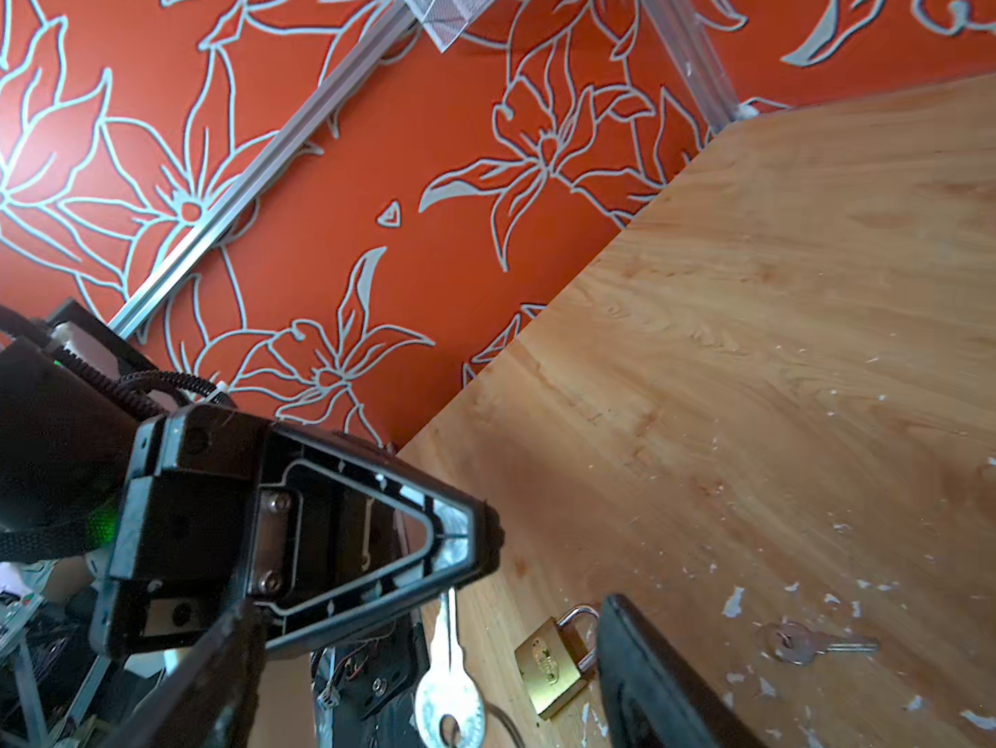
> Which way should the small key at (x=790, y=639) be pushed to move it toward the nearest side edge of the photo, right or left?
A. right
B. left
A
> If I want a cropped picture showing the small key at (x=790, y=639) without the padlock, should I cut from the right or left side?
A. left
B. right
A
